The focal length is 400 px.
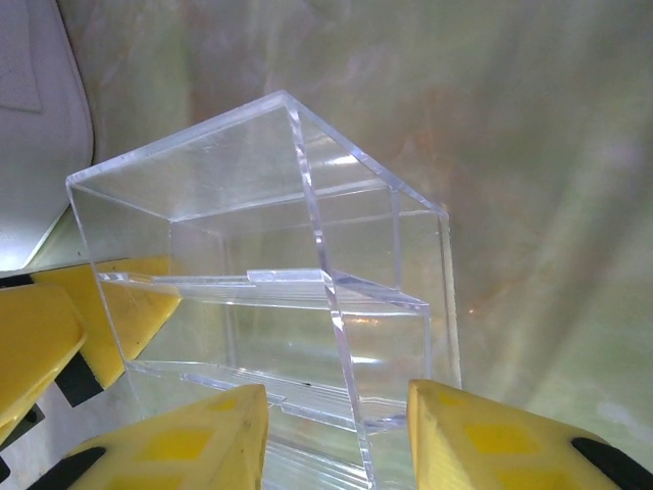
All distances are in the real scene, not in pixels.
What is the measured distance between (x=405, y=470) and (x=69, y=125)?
259 mm

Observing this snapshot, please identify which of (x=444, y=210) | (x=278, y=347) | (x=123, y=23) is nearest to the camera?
(x=444, y=210)

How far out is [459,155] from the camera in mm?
115

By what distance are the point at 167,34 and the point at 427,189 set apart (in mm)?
159

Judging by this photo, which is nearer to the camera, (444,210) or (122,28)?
(444,210)

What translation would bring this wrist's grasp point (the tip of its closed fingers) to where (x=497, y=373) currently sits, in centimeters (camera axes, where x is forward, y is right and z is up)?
(2.1, 4.7, 0.0)

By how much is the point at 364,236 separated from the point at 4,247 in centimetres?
30.9

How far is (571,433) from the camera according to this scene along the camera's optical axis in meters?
0.07

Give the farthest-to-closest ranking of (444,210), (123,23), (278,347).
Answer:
(123,23) → (278,347) → (444,210)

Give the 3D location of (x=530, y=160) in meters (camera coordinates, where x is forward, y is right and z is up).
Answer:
(0.105, 0.053, 0.022)

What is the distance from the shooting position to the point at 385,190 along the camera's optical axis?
127 millimetres

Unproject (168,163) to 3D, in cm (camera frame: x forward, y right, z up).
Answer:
(12.2, -4.9, 2.5)

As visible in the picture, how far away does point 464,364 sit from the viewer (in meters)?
0.12

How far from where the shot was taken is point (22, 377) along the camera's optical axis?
0.08m

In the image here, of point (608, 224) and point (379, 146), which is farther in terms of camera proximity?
point (379, 146)

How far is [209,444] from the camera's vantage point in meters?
0.07

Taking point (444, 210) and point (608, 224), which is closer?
point (608, 224)

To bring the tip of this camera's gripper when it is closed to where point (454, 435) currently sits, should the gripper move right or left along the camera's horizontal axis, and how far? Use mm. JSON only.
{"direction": "right", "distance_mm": 19}

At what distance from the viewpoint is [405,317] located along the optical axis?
12.9cm

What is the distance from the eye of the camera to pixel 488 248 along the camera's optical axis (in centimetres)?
11.3

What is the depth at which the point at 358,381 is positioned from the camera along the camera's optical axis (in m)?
0.14

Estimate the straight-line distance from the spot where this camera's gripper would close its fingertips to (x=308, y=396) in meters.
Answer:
0.07

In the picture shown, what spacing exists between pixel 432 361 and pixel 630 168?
0.244 ft

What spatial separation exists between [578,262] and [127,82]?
0.24 metres

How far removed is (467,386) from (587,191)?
6.4 cm

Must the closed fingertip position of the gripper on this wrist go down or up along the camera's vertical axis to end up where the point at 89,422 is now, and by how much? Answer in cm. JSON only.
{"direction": "down", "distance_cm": 9.8}

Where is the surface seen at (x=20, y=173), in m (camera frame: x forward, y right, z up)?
(0.233, -0.183, 0.043)
